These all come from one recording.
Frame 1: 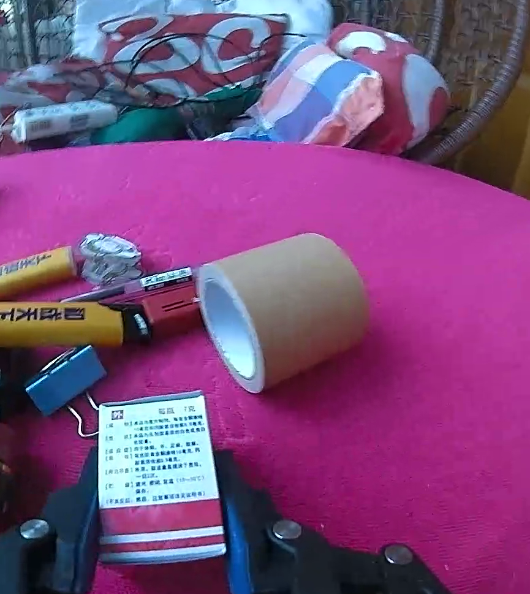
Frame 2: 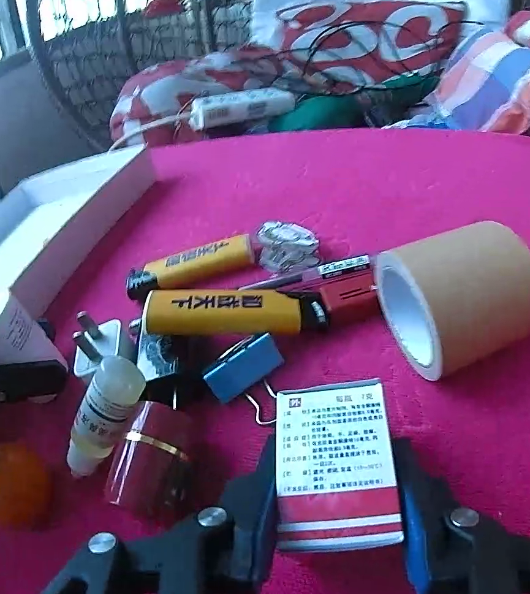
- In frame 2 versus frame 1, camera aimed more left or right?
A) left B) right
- A
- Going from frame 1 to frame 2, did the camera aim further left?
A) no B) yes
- B
